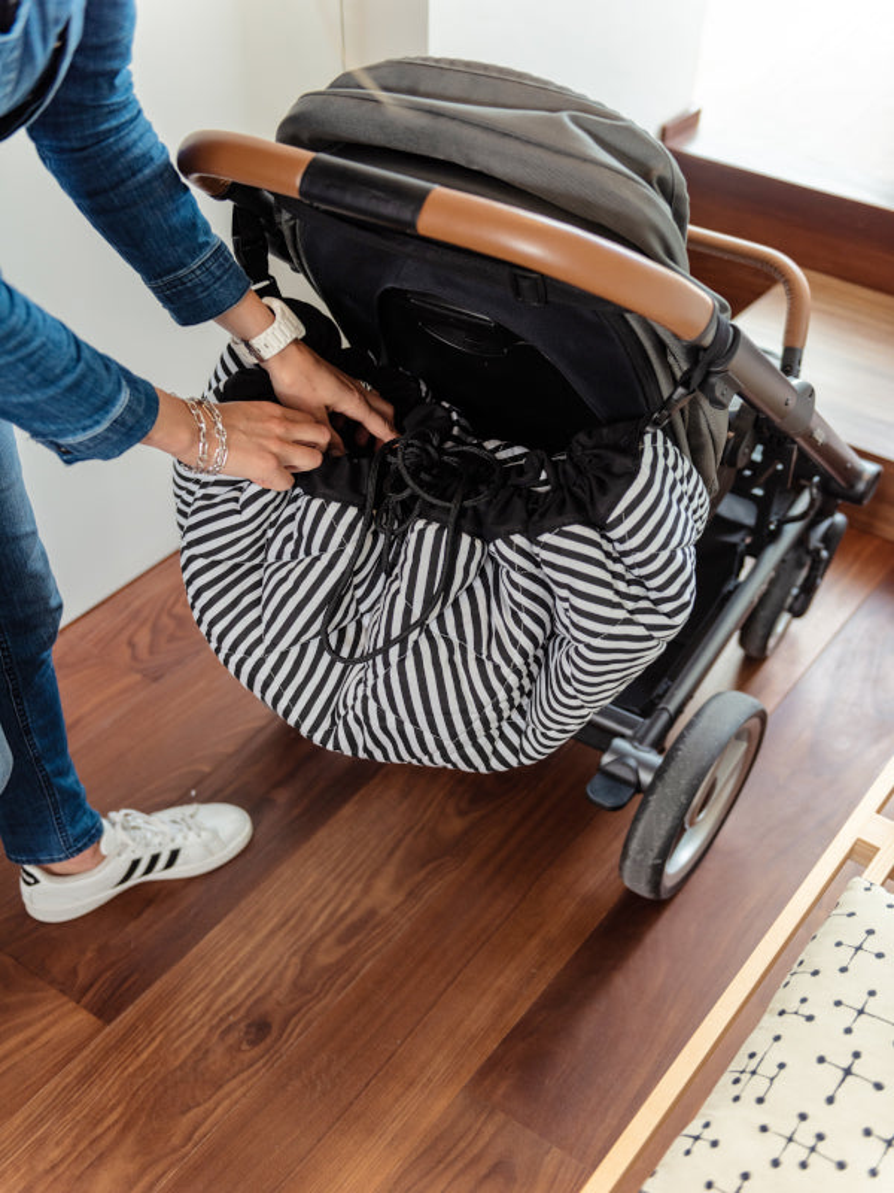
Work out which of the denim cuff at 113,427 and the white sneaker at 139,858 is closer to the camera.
The denim cuff.
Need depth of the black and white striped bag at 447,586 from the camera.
1.64 m.
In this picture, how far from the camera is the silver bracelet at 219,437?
1.57 m.
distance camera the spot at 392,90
1.54 m.
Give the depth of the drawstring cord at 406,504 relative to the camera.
1.67 m.
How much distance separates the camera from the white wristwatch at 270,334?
1.64 m.
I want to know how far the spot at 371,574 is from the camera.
1.69 m.
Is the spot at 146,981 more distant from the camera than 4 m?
No.
